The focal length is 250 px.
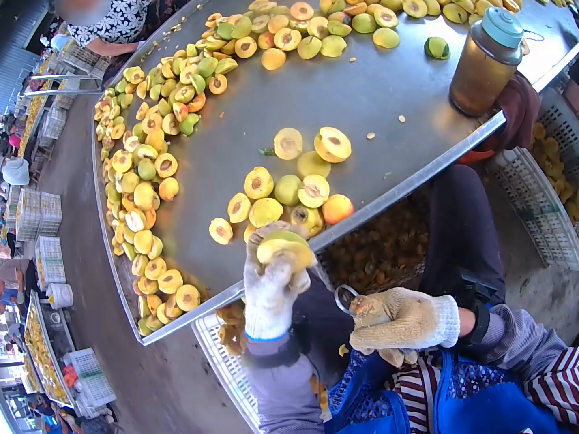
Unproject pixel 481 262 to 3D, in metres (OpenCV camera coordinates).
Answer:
(0.319, 0.076, 0.316)

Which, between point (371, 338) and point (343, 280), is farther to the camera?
point (343, 280)

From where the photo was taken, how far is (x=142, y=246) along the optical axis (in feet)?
1.894

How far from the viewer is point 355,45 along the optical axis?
0.485 meters

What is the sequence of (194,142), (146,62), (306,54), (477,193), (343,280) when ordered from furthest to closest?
(146,62) → (343,280) → (194,142) → (306,54) → (477,193)

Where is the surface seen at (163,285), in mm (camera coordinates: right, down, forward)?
(-308, 169, 534)

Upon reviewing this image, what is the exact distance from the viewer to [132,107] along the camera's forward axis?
31.42 inches

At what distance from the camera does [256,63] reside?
57.5 cm

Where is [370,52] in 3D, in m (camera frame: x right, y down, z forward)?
(0.191, -0.388, 0.469)

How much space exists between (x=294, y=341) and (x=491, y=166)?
863 mm

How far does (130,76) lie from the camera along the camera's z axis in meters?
0.735

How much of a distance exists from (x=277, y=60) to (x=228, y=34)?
0.603 feet

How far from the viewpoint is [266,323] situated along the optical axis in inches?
11.00

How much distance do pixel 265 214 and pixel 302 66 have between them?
0.375 m

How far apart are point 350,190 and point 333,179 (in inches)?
1.61

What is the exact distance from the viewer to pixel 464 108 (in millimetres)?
373

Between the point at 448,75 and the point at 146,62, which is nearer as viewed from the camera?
the point at 448,75

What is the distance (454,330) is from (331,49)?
588 mm

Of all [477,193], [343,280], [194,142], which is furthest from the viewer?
[343,280]

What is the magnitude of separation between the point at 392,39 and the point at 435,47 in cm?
10.3

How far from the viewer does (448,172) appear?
38.1 centimetres

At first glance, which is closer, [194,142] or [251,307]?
[251,307]

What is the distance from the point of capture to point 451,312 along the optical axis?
0.200m
